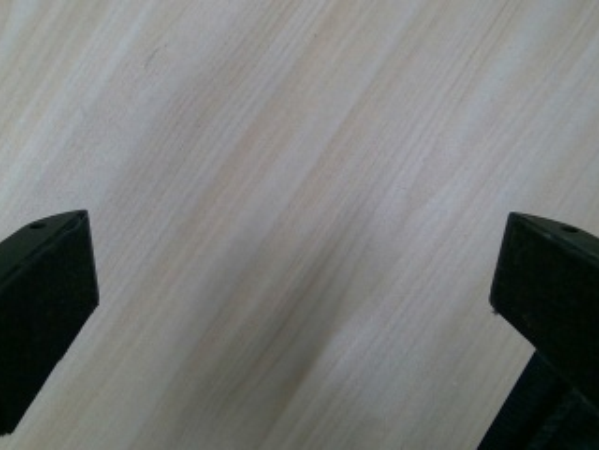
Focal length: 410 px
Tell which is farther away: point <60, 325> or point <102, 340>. That's point <102, 340>.
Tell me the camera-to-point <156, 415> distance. 5.4 inches from the camera.
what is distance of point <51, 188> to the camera That's 5.5 inches.
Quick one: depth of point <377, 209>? Roughly 6.0 inches.
